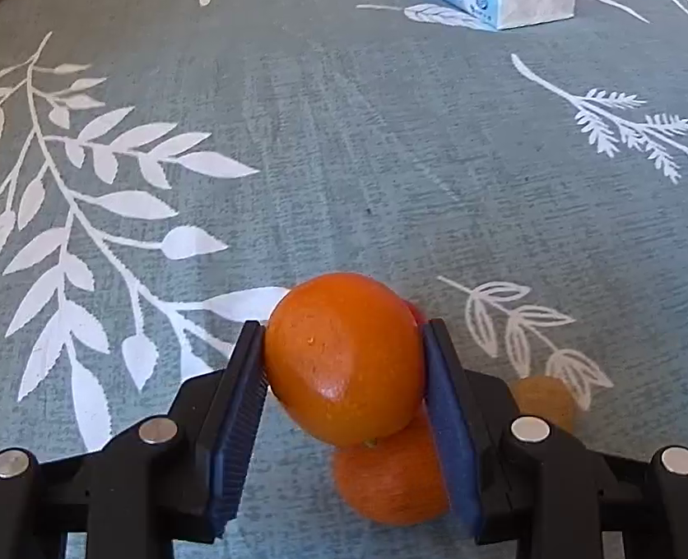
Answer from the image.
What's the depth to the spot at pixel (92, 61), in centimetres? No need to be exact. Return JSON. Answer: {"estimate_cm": 30}
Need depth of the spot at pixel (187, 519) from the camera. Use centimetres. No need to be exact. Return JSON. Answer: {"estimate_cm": 7}
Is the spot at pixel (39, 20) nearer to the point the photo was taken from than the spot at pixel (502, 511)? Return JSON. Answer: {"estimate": false}
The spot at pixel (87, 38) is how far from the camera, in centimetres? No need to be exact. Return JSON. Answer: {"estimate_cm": 33}
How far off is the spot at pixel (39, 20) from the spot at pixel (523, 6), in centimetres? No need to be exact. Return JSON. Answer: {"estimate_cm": 42}
